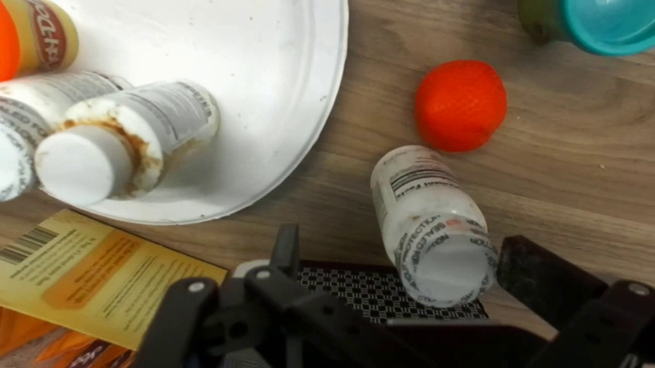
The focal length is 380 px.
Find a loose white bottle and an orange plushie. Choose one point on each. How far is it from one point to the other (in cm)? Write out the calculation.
Loose white bottle: at (424, 205), depth: about 15.1 cm
Orange plushie: at (460, 105), depth: about 16.8 cm
Offset in the image plane: about 4.8 cm
Depth offset = 16.8 - 15.1 = 1.7 cm
Straight-line distance = sqrt(offset in the image plane^2 + depth offset^2) = sqrt(4.8^2 + 1.7^2) = 5.1 cm
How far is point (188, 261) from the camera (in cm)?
24.1
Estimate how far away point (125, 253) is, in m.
0.225
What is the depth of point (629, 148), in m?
0.215
